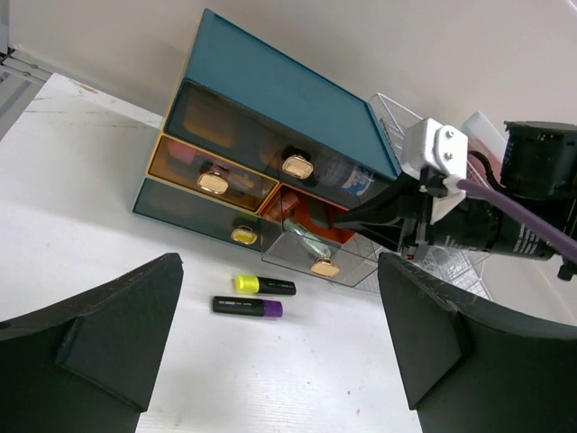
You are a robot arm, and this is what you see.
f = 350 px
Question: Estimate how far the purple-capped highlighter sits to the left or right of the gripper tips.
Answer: Left by 86 mm

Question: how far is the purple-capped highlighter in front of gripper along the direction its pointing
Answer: 134 mm

